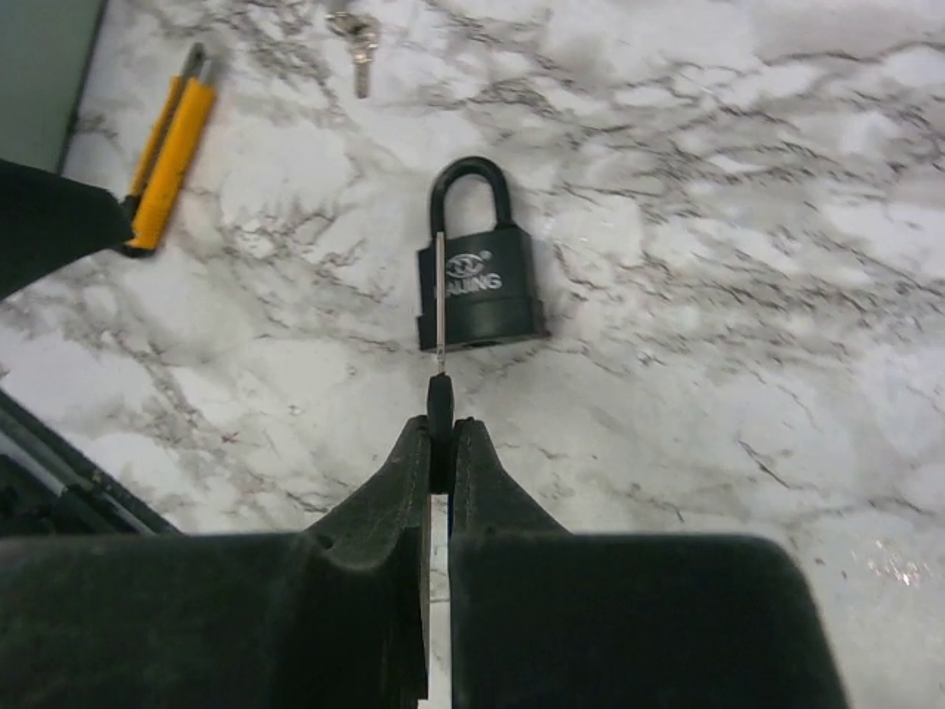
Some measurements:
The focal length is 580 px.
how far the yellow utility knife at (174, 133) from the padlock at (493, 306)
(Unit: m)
0.248
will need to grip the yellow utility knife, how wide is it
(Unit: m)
0.030
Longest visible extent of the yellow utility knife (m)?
0.135
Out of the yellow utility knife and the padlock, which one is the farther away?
yellow utility knife
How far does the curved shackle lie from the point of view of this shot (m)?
0.266
